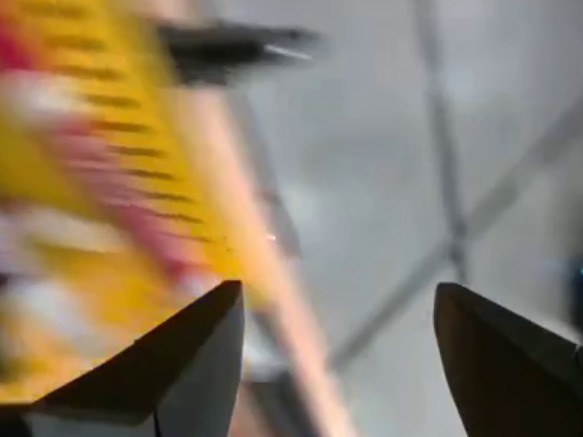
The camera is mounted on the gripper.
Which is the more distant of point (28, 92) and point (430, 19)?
Point (430, 19).
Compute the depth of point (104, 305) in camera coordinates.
13 cm.
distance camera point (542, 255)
231 cm.
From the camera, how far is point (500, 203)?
196 cm.
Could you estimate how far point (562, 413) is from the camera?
6 cm.
